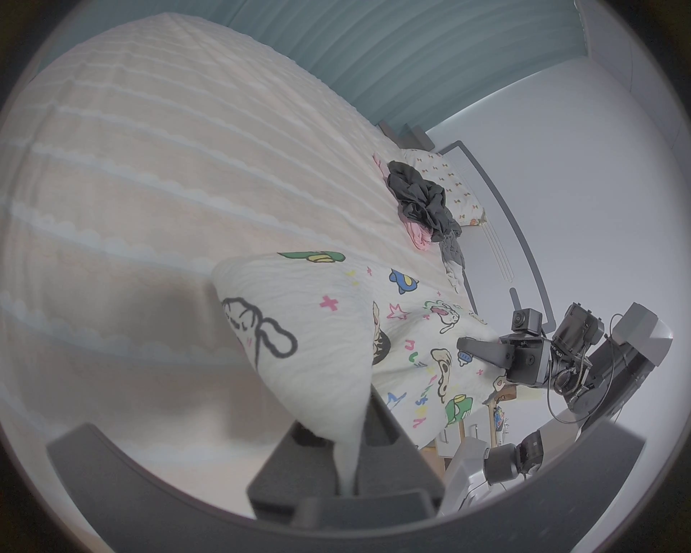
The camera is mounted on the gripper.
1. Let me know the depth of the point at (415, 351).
Around 162 mm.
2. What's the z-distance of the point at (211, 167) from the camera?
Maybe 174 mm.
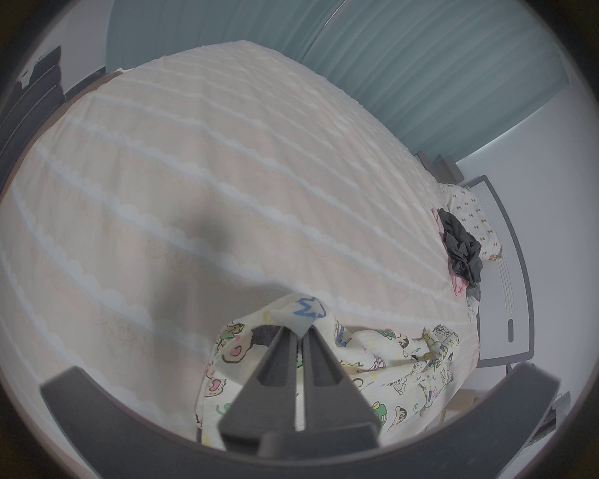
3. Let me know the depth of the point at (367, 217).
Around 294 mm.
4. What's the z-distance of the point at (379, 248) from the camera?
Maybe 280 mm.
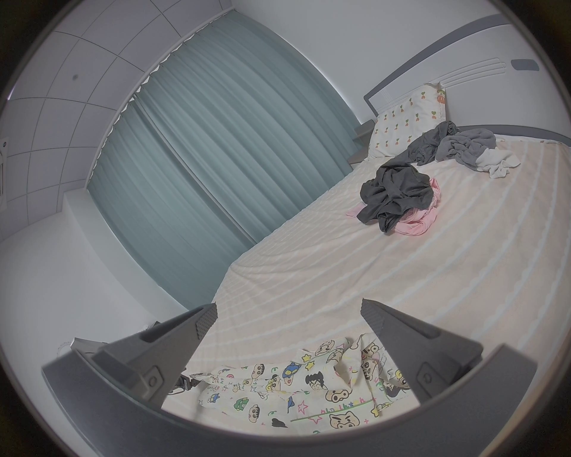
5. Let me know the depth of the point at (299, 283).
Around 564 mm.
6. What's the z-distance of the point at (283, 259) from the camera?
Maybe 809 mm.
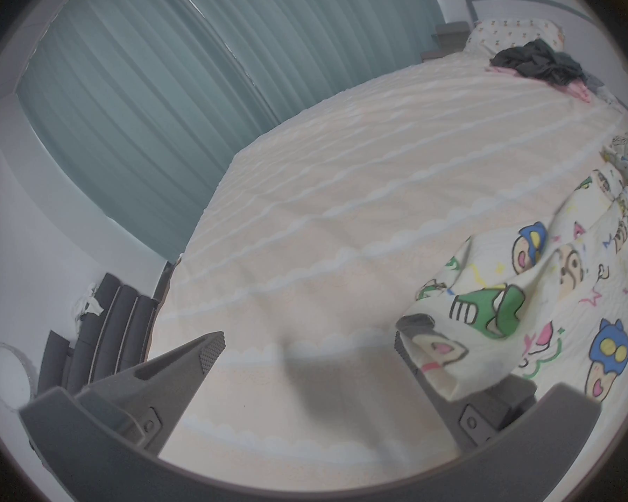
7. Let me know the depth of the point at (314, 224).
Around 226 mm.
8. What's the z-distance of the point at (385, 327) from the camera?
Maybe 121 mm.
